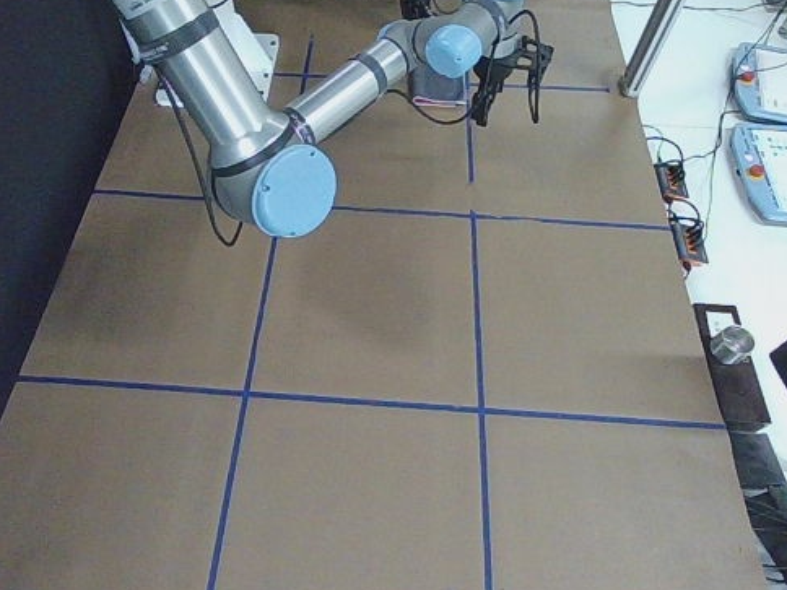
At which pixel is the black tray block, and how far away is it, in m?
(737, 389), 1.066 m
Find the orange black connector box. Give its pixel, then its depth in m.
(670, 174), 1.383 m
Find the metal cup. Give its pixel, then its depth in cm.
(729, 345), 108.4 cm
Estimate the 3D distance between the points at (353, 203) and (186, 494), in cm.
62.1
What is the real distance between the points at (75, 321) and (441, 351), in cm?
66.6
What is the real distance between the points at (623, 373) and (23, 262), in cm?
115.4
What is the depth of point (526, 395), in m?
1.025
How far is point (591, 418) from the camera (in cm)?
100.2
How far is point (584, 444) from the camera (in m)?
0.977
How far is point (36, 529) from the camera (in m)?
0.908
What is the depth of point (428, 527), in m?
0.905
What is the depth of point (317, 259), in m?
1.180
